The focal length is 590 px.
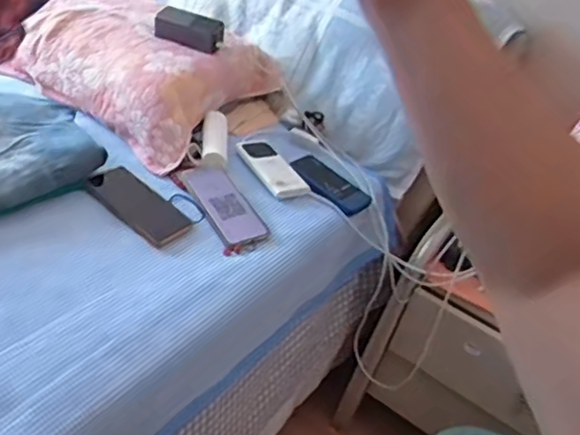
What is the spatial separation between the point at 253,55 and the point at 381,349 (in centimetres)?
60.0

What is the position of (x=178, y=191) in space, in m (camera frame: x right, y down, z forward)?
(-0.177, -0.041, 0.915)

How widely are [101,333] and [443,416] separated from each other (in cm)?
71.4

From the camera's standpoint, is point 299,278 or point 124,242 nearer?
point 124,242

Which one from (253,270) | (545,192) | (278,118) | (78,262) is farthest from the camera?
(278,118)

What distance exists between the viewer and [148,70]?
3.290 feet

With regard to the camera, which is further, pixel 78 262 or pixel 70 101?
pixel 70 101

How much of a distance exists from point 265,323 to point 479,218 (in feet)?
1.684

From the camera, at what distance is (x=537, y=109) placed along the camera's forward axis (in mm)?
352

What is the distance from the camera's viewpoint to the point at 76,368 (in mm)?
627

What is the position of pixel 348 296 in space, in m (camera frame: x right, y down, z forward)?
(0.099, 0.140, 1.133)

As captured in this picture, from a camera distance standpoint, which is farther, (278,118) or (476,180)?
(278,118)

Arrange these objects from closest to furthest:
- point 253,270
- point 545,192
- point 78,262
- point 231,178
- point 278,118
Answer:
point 545,192 → point 78,262 → point 253,270 → point 231,178 → point 278,118

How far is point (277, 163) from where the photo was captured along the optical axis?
3.344ft

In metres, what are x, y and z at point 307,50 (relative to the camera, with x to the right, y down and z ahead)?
(0.032, -0.337, 1.183)

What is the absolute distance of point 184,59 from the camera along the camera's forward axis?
1.036 meters

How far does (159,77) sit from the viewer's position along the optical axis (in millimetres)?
945

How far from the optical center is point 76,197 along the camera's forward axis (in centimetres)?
83.3

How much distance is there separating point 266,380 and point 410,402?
13.43 inches

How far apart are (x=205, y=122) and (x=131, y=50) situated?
0.191 meters

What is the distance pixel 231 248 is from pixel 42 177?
0.289m

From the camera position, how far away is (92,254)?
75.6cm

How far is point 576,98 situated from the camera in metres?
1.352
